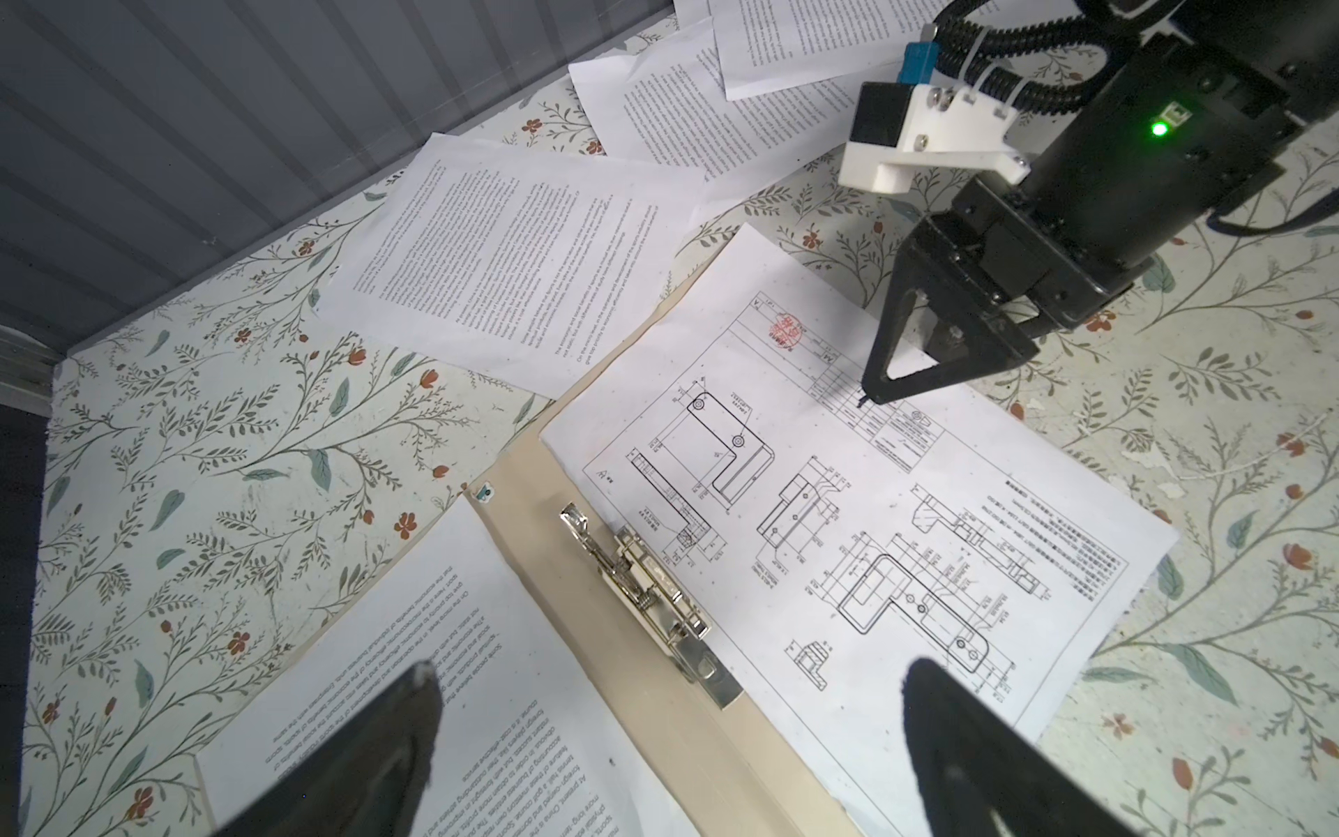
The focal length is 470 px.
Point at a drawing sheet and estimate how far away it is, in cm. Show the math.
Position in the image: (872, 536)
Edges: (719, 655), (976, 393)
Apparent size = √((976 - 719)² + (655 - 393)²) = 367 px
True size ≈ 20.9 cm
Distance = focal length · true size / apparent size = 470 · 20.9 / 367 = 26.8 cm
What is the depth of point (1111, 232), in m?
0.178
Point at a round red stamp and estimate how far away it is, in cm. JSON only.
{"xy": [788, 329], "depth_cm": 32.1}
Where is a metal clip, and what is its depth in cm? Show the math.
Position in the image: (634, 570)
Edges: (636, 614), (677, 581)
Apparent size = √((677 - 636)² + (614 - 581)²) = 53 px
True size ≈ 3.0 cm
Distance = focal length · true size / apparent size = 470 · 3.0 / 53 = 26.6 cm
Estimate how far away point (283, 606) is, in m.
0.316
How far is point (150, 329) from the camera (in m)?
0.436
